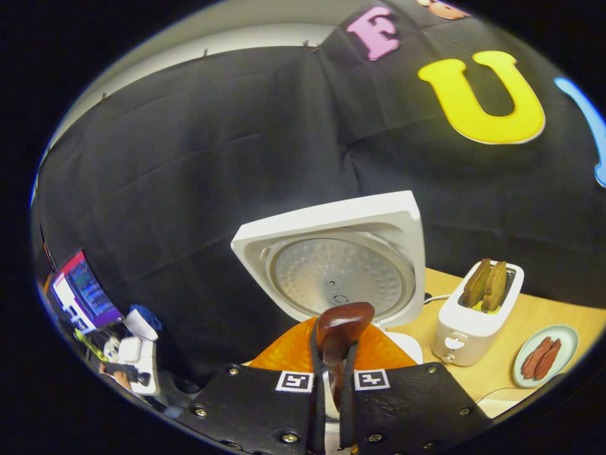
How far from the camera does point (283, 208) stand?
35.82 inches

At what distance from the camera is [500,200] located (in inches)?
11.21

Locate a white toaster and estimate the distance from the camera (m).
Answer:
(471, 321), 0.193 m

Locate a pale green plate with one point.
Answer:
(563, 344)

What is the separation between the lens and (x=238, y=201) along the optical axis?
32.87 inches

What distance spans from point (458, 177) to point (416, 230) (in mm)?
374

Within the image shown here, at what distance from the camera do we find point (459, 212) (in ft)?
1.298

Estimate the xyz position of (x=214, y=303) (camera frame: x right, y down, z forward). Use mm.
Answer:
(-432, 395, 835)

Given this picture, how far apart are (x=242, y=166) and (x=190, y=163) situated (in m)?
0.232

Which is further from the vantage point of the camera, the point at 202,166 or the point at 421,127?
the point at 202,166

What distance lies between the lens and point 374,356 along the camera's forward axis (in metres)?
0.080

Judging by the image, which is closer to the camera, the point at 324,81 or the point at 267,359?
the point at 267,359

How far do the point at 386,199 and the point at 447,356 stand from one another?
0.356 metres

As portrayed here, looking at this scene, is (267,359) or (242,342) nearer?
(267,359)

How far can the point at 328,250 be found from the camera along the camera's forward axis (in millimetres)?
215

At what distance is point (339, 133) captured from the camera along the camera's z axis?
0.784 metres

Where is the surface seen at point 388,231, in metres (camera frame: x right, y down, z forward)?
(0.079, 0.004, 0.176)

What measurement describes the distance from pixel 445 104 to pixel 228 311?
47.82 inches

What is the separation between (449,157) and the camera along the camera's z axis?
37.2cm
